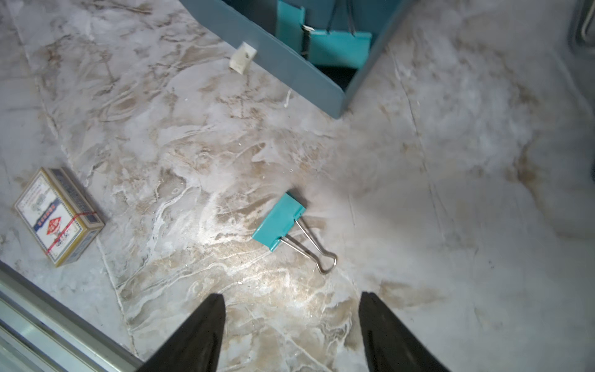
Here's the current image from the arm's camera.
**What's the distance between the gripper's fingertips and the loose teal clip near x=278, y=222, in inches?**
3.9 in.

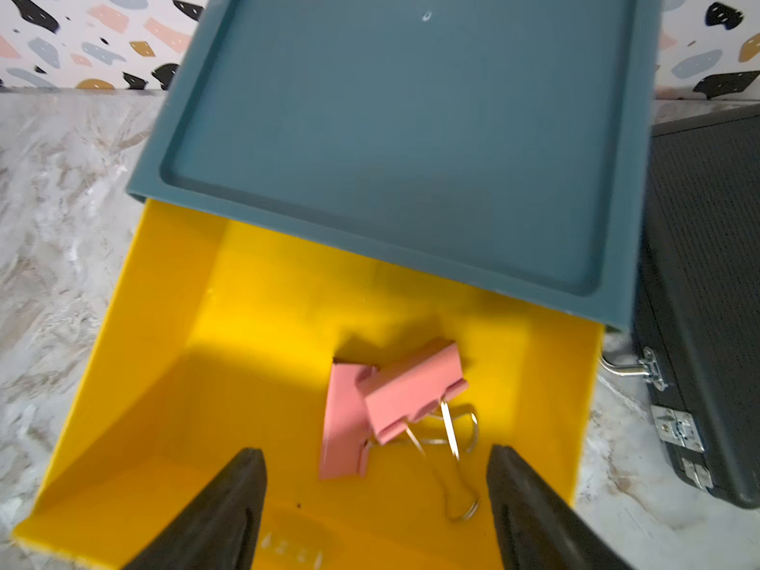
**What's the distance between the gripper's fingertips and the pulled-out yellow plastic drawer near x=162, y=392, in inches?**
5.3 in.

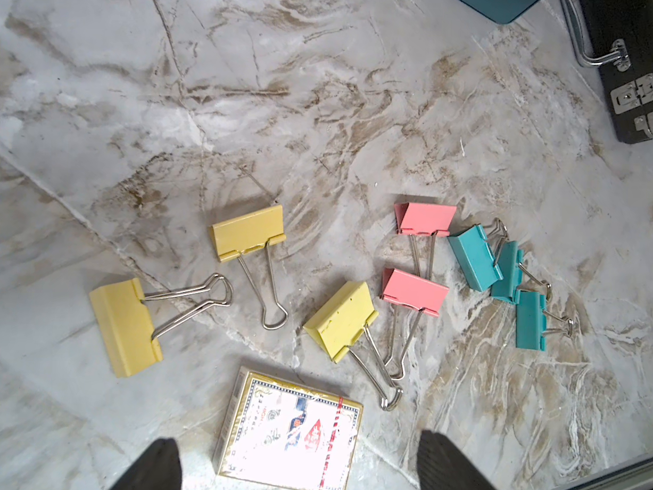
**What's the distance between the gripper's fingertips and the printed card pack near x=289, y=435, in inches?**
5.8 in.

